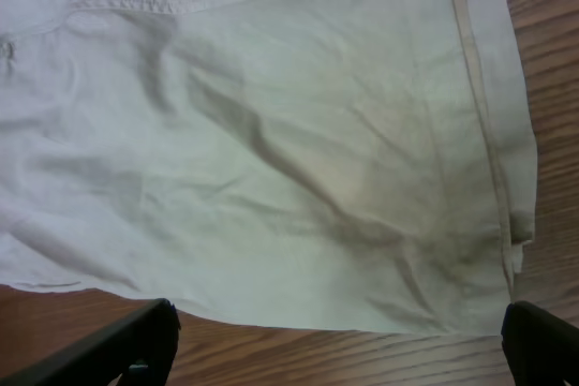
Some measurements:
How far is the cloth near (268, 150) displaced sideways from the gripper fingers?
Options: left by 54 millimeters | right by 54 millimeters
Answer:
left by 54 millimeters
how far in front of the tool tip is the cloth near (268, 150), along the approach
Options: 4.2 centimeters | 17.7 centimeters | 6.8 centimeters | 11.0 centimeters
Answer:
17.7 centimeters
